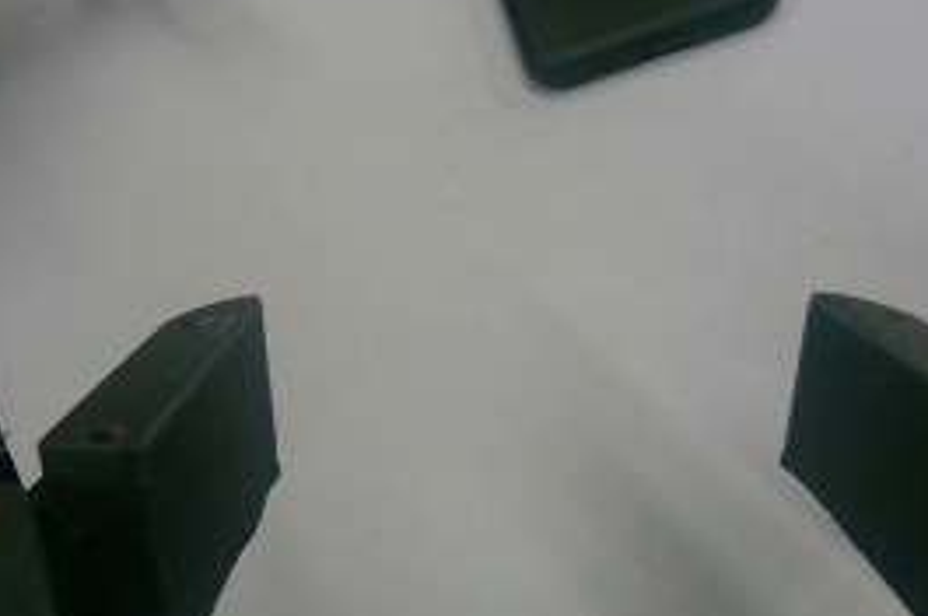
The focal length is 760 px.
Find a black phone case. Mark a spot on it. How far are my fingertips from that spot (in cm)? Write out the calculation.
Where the fingertips would meet: at (538, 404), depth ~ 11.2 cm
Black phone case: at (618, 1), depth ~ 22.9 cm
Forward = object depth - fingertip depth = 22.9 - 11.2 = 11.7 cm
Right of the fingertips ~ 3.3 cm
Down from the fingertips ~ -11.5 cm
Total distance = sqrt(forward**2 + right**2 + down**2) = sqrt(11.7**2 + 3.3**2 + (-11.5)**2) = 16.7 cm
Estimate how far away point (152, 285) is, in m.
0.233
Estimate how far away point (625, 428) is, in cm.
16.5
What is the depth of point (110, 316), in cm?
23.1
